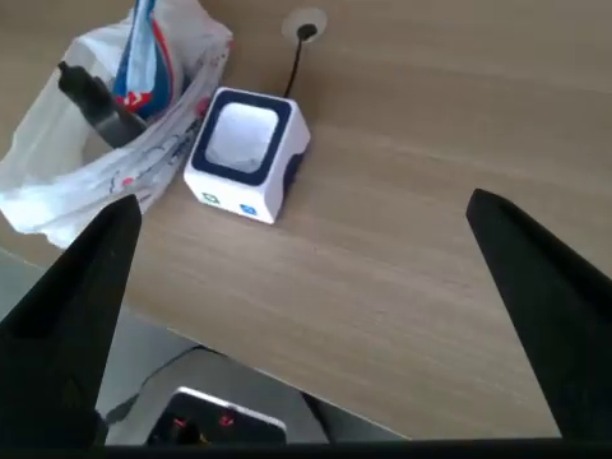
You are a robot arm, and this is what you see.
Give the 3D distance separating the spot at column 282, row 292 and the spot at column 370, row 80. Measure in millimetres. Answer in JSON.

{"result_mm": 274}

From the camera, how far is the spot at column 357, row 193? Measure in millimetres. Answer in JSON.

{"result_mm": 453}

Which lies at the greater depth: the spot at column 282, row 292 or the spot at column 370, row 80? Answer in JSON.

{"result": "spot at column 370, row 80"}

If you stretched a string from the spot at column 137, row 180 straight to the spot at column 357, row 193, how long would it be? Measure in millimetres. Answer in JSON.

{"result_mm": 243}

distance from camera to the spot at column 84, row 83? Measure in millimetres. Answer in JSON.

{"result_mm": 388}

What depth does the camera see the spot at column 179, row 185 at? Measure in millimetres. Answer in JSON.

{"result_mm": 478}

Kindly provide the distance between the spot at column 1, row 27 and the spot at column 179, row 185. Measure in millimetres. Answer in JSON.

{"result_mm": 473}

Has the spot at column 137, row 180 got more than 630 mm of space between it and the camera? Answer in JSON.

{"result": false}

